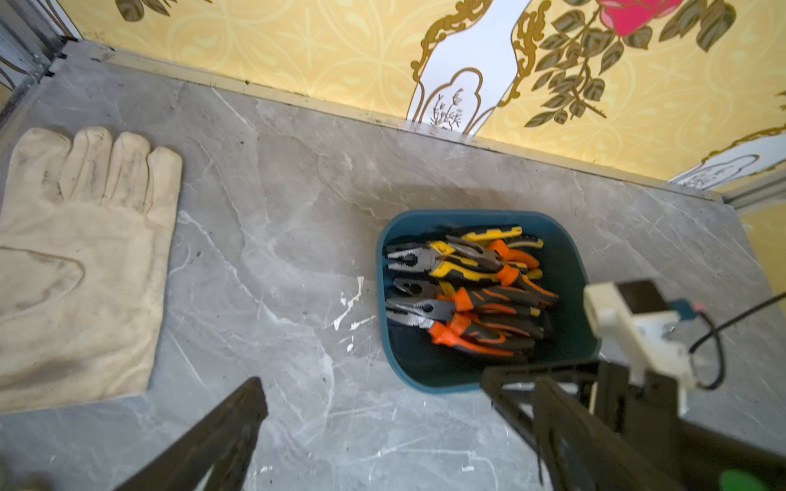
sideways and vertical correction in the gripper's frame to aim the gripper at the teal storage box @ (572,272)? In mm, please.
right: 198 millimetres, down: 83 millimetres

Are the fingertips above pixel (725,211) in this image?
no

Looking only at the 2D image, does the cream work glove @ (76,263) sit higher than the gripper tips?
yes

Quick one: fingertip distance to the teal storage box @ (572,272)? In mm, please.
290 millimetres

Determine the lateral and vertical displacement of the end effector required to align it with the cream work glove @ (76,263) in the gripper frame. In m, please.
left: 0.290 metres, down: 0.044 metres

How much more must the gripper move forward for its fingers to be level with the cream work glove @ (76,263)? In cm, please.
15.0 centimetres

